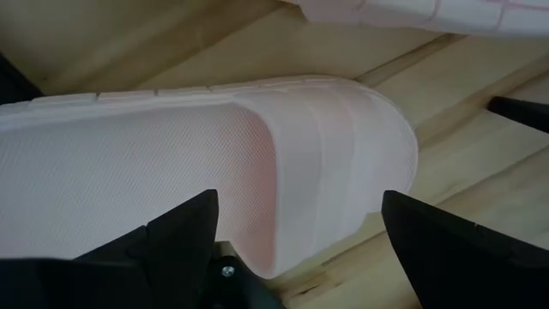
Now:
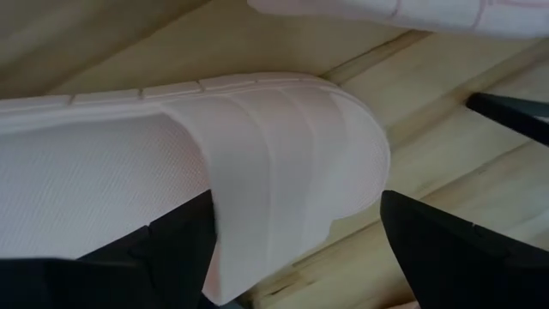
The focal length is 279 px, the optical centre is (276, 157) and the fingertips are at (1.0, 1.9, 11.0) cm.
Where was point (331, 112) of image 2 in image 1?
[368, 109]
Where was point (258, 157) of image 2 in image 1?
[314, 141]
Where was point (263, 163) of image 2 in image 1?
[318, 147]
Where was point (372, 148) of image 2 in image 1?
[403, 144]
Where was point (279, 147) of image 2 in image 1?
[329, 134]
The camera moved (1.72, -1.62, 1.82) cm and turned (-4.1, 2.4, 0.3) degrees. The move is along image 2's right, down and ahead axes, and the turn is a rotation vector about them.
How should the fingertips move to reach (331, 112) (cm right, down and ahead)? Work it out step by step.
In image 1: (368, 109)
Lens distortion: small
With the camera's turn undone = (368, 109) rotated by (4.1, -2.4, -0.3) degrees = (356, 88)
Shift in x = 356 - 331 = 25 px
Pixels from centre = 356 - 276 = 80 px
Depth = (focal length × move right - pixels from centre × move ahead) / shift = (279 × 1.72 - 80 × 1.82) / 25 = (479.88 - 145.6) / 25 = 334.28 / 25 = 13.4 cm
Right of the camera = (x - centre x) × depth / focal length = (331 - 276) × 13.4 / 279 = 2.6 cm
Down from the camera = (y - centre y) × depth / focal length = (112 - 157) × 13.4 / 279 = -2.2 cm
From the fingertips = (right, down, depth) - fingertips = (2.6, -2.2, 13.4) - (1.0, 1.9, 11.0) = (1.6, -4.1, 2.4) cm
Would the fingertips close on that exact spot? no
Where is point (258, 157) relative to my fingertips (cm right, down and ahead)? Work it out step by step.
In image 1: (314, 141)
Lens distortion: small
With the camera's turn undone = (314, 141) rotated by (4.1, -2.4, -0.3) degrees = (302, 121)
Shift in x = 302 - 258 = 44 px
Pixels from centre = 302 - 276 = 26 px
Depth = (focal length × move right - pixels from centre × move ahead) / shift = (279 × 1.72 - 26 × 1.82) / 44 = (479.88 - 47.32) / 44 = 432.56 / 44 = 9.8 cm
Right of the camera = (x - centre x) × depth / focal length = (258 - 276) × 9.8 / 279 = -0.6 cm
Down from the camera = (y - centre y) × depth / focal length = (157 - 157) × 9.8 / 279 = 0.0 cm
From the fingertips = (right, down, depth) - fingertips = (-0.6, 0.0, 9.8) - (1.0, 1.9, 11.0) = (-1.6, -1.9, -1.2) cm
Would the fingertips close on that exact spot? no
